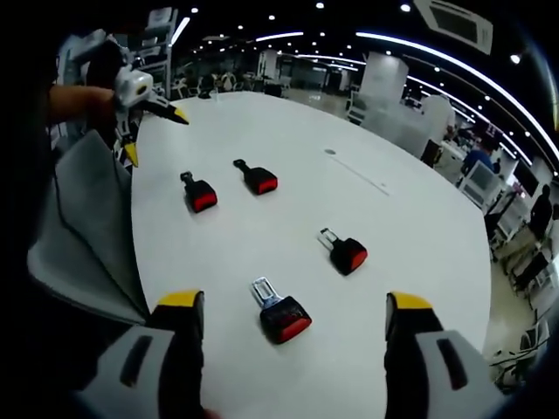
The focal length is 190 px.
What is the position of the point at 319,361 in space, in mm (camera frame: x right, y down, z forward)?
(41, 178, 166)

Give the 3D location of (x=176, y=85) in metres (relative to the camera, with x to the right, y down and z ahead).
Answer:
(-3.061, -3.598, 3.614)

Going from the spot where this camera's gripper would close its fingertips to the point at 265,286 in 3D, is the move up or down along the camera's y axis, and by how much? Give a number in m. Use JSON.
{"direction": "down", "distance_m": 0.037}

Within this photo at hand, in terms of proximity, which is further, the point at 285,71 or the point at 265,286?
the point at 285,71

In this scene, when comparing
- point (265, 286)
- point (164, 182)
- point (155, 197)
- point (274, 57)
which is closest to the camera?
point (265, 286)

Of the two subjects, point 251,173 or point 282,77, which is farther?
point 282,77

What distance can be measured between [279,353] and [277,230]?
196 millimetres

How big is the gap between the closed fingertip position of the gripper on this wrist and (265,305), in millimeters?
108

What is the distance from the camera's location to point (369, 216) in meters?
0.369

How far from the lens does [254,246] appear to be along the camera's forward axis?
0.281 m

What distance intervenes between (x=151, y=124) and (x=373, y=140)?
3.943 feet

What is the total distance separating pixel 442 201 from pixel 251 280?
695mm

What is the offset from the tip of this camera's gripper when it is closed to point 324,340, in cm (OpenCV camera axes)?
(4.5, 9.6, 6.2)

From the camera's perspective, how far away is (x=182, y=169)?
0.414 metres

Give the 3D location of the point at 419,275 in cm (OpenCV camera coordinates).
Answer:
(25.6, 11.9, 27.0)

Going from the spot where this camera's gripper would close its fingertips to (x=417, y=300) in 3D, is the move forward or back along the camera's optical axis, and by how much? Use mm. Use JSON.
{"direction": "back", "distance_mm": 42}

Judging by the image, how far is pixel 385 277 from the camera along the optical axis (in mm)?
264

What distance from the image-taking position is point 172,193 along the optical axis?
0.346 m

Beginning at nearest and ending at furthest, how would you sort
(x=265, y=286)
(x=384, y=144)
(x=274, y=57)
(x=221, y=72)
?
(x=265, y=286) → (x=384, y=144) → (x=221, y=72) → (x=274, y=57)

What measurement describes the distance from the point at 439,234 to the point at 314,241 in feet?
1.218

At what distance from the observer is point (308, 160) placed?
0.519 m

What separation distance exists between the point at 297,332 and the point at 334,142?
0.668m

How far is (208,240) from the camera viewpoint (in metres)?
0.275

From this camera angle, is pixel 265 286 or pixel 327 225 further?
pixel 327 225

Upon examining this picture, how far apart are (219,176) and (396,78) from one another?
5.906 metres

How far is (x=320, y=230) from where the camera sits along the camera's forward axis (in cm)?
32.3

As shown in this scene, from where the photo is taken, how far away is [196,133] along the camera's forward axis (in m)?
0.611
